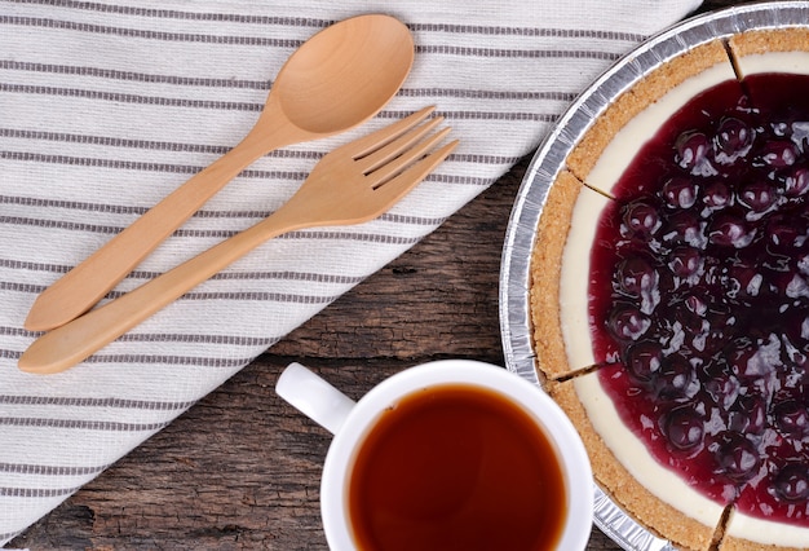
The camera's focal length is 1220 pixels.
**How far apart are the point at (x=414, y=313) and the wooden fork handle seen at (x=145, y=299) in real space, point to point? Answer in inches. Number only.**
3.9

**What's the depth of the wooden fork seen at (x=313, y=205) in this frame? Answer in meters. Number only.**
0.433

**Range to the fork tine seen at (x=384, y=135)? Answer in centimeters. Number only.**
43.7

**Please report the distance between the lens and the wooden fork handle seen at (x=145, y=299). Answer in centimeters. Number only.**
43.0

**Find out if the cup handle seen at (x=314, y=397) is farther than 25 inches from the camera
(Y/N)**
N

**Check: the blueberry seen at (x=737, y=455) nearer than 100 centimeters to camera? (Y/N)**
Y

